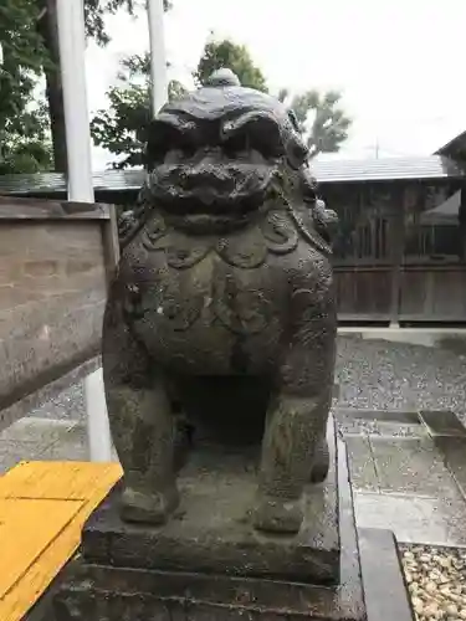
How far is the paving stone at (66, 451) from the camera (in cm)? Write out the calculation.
Edge pixels: (43, 450), (88, 451)
True size: about 24.9 cm
Apparent size = sqrt((88 - 43)^2 + (451 - 450)^2) = 45 px
Focal length: about 560 px
Distance = focal length * true size / apparent size = 560 * 24.9 / 45 = 309.9 cm
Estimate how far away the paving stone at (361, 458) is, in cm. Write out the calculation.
Edge pixels: (355, 436), (366, 490)
True size: about 27.6 cm
Apparent size = sqrt((366 - 355)^2 + (490 - 436)^2) = 55 px
Distance = focal length * true size / apparent size = 560 * 27.6 / 55 = 281.0 cm
